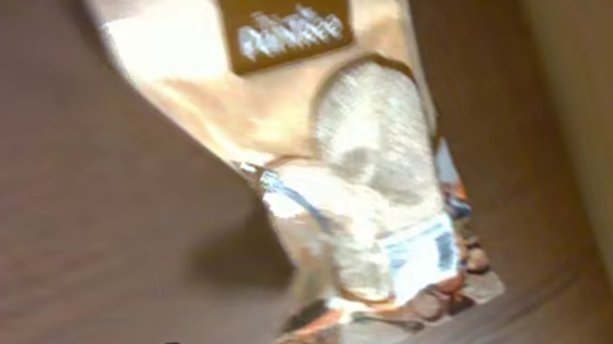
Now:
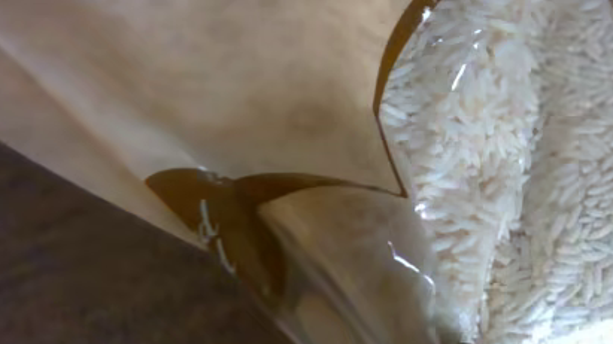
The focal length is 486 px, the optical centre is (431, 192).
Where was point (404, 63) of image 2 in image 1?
[327, 107]
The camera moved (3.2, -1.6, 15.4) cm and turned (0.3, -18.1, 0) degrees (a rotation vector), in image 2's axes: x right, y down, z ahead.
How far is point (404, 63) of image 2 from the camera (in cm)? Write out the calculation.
In image 1: (327, 107)
Lens distortion: small
Without the rotation = (327, 107) rotated by (-0.3, 18.1, 0) degrees = (482, 111)
Parallax in x = 482 − 404 = 78 px
Pixels from centre = 482 − 431 = 51 px
Depth = (focal length × move right − pixels from centre × move ahead) ÷ parallax = (486 × 3.2 − 51 × 15.4) ÷ 78 = (1555.2 − 785.4) ÷ 78 = 769.8 ÷ 78 = 9.9 cm
